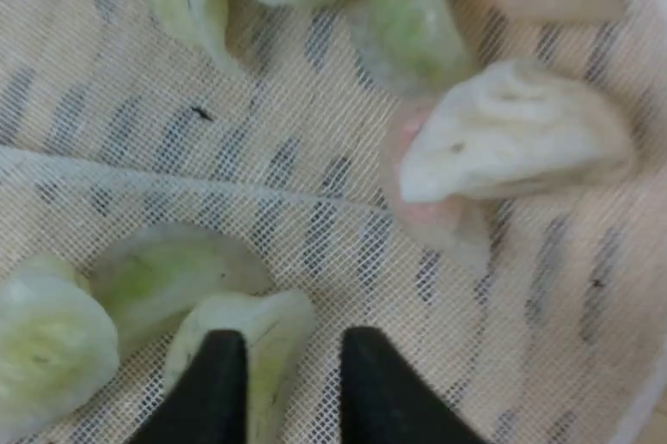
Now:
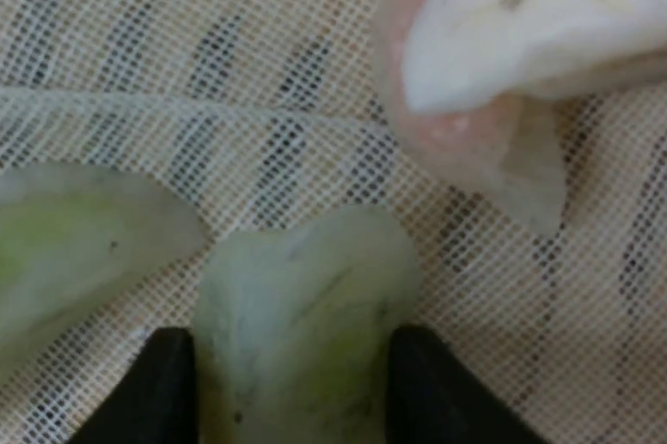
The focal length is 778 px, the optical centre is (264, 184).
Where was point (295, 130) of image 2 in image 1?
[331, 209]
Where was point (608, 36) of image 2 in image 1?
[504, 169]
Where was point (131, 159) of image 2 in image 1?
[227, 222]
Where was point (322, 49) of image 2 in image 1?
[348, 161]
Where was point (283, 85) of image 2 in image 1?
[324, 182]
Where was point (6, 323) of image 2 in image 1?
[154, 315]
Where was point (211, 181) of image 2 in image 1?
[276, 239]
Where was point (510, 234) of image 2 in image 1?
[456, 278]
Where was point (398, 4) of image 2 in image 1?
[397, 143]
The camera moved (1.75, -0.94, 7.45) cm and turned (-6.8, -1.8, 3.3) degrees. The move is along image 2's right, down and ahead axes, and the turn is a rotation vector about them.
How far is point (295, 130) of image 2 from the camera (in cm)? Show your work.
In image 1: (331, 209)
Lens distortion: small
Corrected for the turn = (331, 209) rotated by (6.8, 1.8, -3.3) degrees = (355, 112)
Parallax in x = 355 - 295 = 60 px
Pixels from centre = 355 - 264 = 91 px
Depth = (focal length · move right - pixels from centre · move ahead) / parallax = (778 · 1.75 - 91 · 7.45) / 60 = (1361.5 - 677.95) / 60 = 683.55 / 60 = 11.4 cm
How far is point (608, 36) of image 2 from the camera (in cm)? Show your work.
In image 1: (504, 169)
Lens distortion: small
Corrected for the turn = (504, 169) rotated by (6.8, 1.8, -3.3) degrees = (530, 61)
Parallax in x = 530 - 608 = -78 px
Pixels from centre = 530 - 264 = 266 px
Depth = (focal length · move right - pixels from centre · move ahead) / parallax = (778 · 1.75 - 266 · 7.45) / (-78) = (1361.5 - 1981.7) / (-78) = -620.2 / (-78) = 8.0 cm
